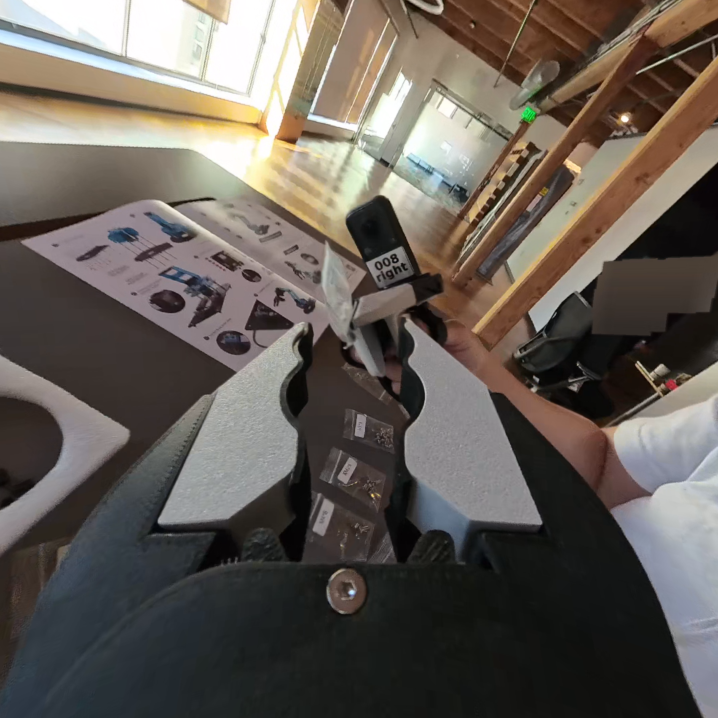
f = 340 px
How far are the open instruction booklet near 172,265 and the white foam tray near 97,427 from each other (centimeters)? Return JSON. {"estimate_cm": 22.6}
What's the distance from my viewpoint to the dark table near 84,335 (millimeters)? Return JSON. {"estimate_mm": 287}
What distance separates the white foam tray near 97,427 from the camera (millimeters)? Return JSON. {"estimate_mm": 229}
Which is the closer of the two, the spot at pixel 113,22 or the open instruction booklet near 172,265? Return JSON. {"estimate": "open instruction booklet near 172,265"}
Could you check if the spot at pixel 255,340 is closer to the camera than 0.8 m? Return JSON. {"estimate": true}
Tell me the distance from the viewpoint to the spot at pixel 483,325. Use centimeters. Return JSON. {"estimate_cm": 265.6}
